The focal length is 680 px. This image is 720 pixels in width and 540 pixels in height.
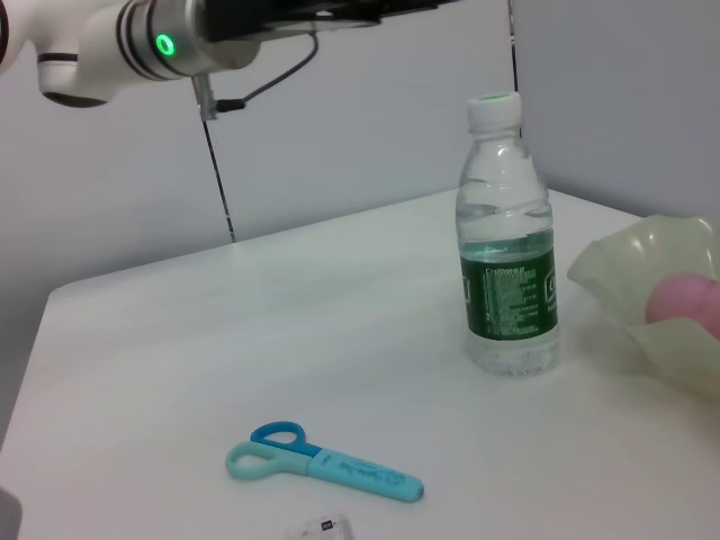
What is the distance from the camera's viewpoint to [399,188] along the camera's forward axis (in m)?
0.896

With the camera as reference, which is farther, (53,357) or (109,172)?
(109,172)

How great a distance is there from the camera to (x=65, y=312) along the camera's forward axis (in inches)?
27.43

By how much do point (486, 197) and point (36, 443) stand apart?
13.29 inches

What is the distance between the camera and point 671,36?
2.028ft

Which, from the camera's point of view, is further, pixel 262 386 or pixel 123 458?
pixel 262 386

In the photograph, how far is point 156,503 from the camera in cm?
37.9

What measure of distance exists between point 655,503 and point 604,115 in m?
0.514

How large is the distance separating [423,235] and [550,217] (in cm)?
33.5

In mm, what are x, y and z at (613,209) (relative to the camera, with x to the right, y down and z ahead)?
(262, -66, 730)

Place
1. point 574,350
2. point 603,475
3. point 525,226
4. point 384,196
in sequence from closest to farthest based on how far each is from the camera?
point 603,475 < point 525,226 < point 574,350 < point 384,196

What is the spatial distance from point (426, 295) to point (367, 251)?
0.151m

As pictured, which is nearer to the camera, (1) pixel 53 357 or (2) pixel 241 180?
(1) pixel 53 357

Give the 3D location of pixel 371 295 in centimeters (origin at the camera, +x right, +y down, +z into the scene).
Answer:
(0.4, 2.1, 61.3)

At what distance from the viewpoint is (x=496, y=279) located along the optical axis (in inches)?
16.43

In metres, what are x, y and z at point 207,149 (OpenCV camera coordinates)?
(-0.191, -0.146, 0.814)

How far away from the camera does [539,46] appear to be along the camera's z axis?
82.4 cm

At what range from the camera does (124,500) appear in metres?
0.387

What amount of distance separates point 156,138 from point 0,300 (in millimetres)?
262

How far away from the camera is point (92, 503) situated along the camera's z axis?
1.278ft

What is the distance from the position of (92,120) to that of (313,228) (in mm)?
276

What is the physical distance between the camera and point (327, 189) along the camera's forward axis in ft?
2.854

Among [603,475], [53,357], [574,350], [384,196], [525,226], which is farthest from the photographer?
[384,196]
